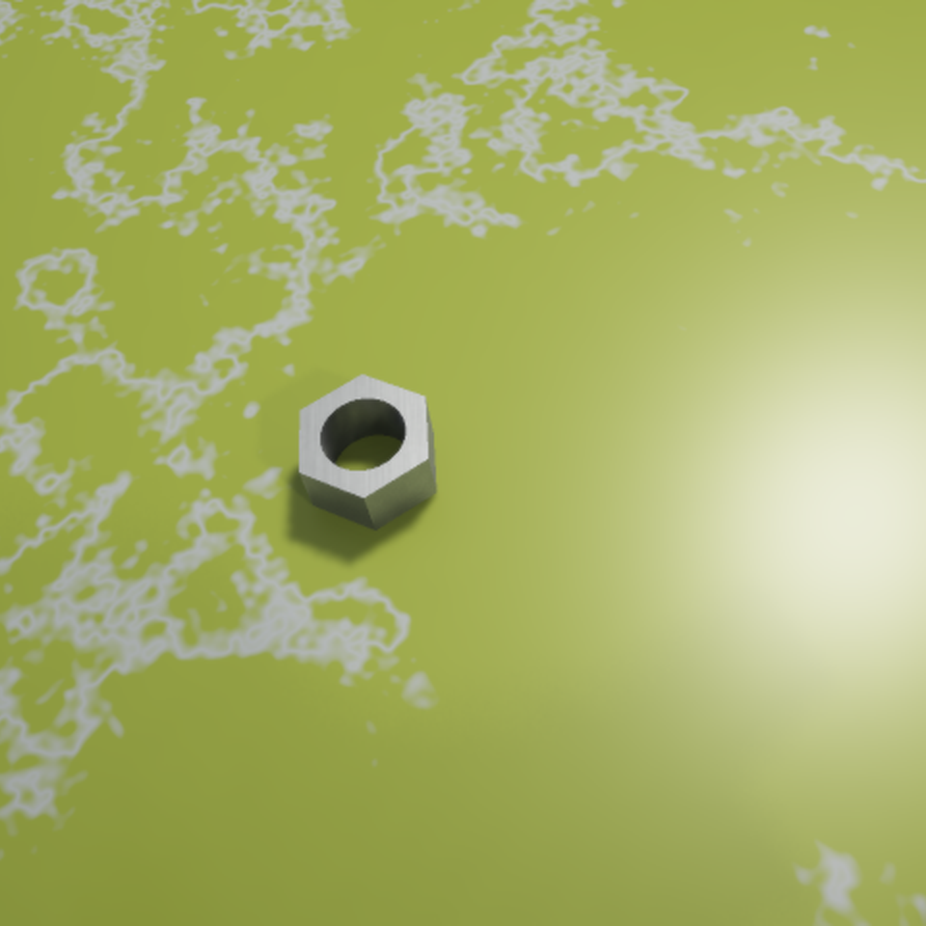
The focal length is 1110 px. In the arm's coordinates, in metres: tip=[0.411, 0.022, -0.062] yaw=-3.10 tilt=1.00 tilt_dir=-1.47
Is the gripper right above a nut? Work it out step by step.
Nut: pixel (355, 423)
Spot straight below the gripper: (493, 799)
Offset right in the image ≈ -0.017 m
Offset up in the image ≈ 0.048 m
Image right, in the arm's axes = (cos(yaw), sin(yaw)) = (cos(-3.10), sin(-3.10)) = (-0.999, -0.042)
Image up, in the arm's axes = (-sin(yaw), cos(yaw)) = (0.042, -0.999)
Move = offset right × image right + offset up × image up = -0.017 × (-0.999, -0.042) + 0.048 × (0.042, -0.999) = (0.019, -0.047) m
Target = tip + move = (0.411, 0.022) + (0.019, -0.047) = (0.430, -0.025) m
Distance to move = √(0.019² + (-0.047)²) = 0.051 m
Lined up (within 0.02 m)? 0.051 ≥ 0.02, so no
